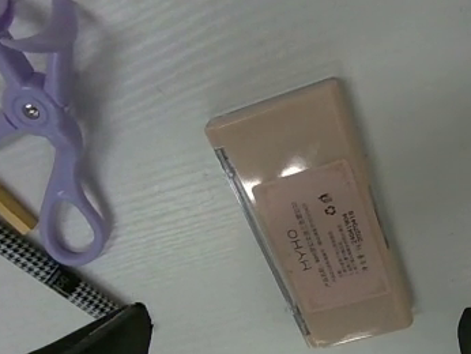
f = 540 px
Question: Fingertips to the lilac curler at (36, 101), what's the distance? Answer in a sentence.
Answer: Measured from the fingertips, the lilac curler at (36, 101) is 4.1 inches away.

